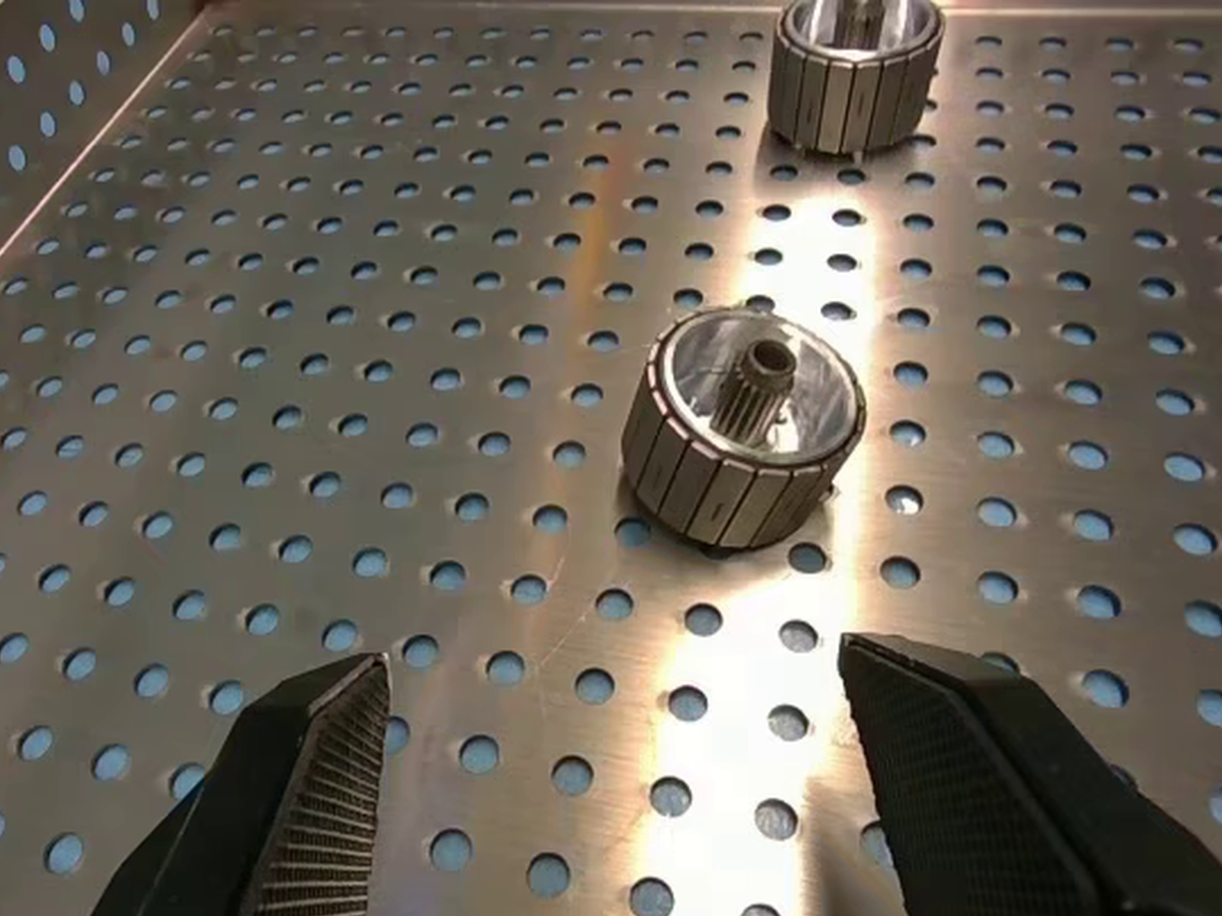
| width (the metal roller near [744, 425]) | 3.5cm |
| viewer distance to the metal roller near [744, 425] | 14.3cm |
